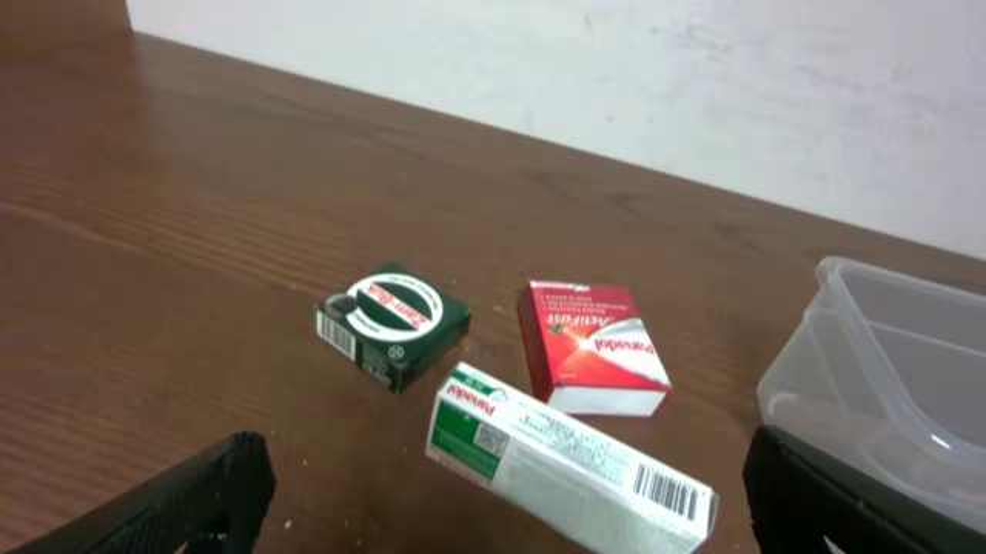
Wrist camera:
(1) Which side of the fingers is the green square box seen at (392, 322) on, and how far over, in centimetres?
Solution: Left: 5.9 centimetres.
(2) Would the gripper still be short of the long white-and-green box seen at (624, 505) after advancing 4.3 centimetres in the direction it points? Reply YES or NO.
Solution: YES.
(3) Compute the depth of the red box seen at (593, 360) in camera coordinates. Use centimetres.
Solution: About 28.2 centimetres.
(4) Need the left-right offset of the red box seen at (593, 360) wrt the fingertips. Use centimetres.
Solution: Right: 5.4 centimetres.
(5) What is the projected distance from the fingertips to the green square box seen at (392, 322) along the approach direction, in centimetres?
Solution: About 16.9 centimetres.
(6) If the gripper were to line up with the long white-and-green box seen at (624, 505), would it shift left or right?
Solution: Right.
